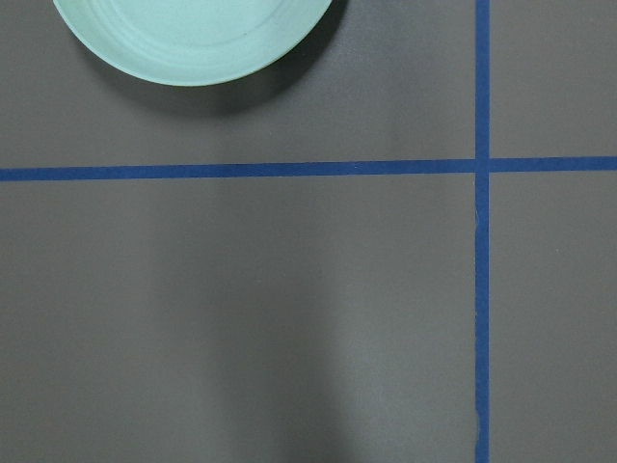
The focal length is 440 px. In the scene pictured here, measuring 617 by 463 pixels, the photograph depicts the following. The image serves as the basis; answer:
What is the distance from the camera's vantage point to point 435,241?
1.108ft

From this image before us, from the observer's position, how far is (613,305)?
33.1cm

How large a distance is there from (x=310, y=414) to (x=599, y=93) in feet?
1.068

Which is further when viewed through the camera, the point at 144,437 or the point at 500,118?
the point at 144,437

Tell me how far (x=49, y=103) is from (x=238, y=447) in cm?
31.2

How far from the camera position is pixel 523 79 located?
331 mm

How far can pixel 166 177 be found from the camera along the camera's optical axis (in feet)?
1.147

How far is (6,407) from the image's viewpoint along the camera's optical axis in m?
0.363

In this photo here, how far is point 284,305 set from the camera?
0.347m

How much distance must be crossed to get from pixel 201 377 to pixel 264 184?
0.526ft

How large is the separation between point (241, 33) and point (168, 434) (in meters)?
0.318

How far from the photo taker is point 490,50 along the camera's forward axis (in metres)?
0.332

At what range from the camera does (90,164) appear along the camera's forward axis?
1.159ft

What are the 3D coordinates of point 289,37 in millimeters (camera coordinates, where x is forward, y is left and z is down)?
(316, 13, -137)

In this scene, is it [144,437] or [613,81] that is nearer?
[613,81]

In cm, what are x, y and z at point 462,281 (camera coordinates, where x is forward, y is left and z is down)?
(33.7, -11.6, 3.9)

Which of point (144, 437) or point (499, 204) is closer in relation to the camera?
point (499, 204)

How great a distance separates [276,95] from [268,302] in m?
0.160

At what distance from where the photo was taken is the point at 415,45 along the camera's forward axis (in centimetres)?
33.5

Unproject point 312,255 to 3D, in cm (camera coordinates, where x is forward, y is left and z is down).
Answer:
(34.4, -0.3, 2.0)

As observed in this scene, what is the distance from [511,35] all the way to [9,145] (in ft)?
1.315
